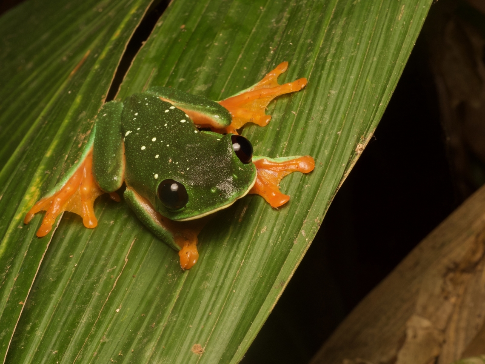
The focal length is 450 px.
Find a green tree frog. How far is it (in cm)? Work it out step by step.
Location: (175, 161)
Edges: (26, 215), (305, 83)
Size in pixels = sqrt((305 - 26)^2 + (215 - 83)^2) = 309 px
Actual size ≈ 7.5 cm
Distance = focal length * actual size / size in pixels = 450 * 7.5 / 309 = 10.9 cm
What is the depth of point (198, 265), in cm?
10.2
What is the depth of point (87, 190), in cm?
11.9
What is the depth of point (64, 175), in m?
0.120
